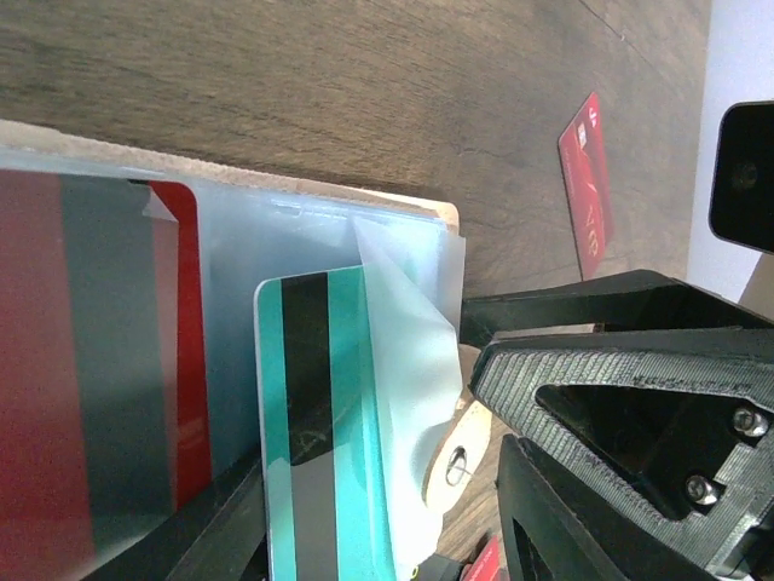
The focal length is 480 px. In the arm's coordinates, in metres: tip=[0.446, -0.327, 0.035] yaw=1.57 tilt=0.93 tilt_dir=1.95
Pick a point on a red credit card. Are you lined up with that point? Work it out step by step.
Red credit card: pixel (582, 144)
Going straight down, the gripper lands at: (375, 460)
Error right in the picture ≈ 0.172 m
Error up in the picture ≈ 0.088 m
Picture right, in the arm's axes = (cos(yaw), sin(yaw)) = (cos(1.57), sin(1.57)) = (0.001, 1.000)
Picture up, in the arm's axes = (-sin(yaw), cos(yaw)) = (-1.000, 0.001)
Move = error right * picture right + error up * picture up = 0.172 * (0.001, 1.000) + 0.088 * (-1.000, 0.001) = (-0.088, 0.172) m
Target = tip + move = (0.446, -0.327) + (-0.088, 0.172) = (0.358, -0.155) m
Length of the move = sqrt((-0.088)^2 + 0.172^2) = 0.193 m
Lined up (within 0.02 m)? 0.193 >= 0.02, so no
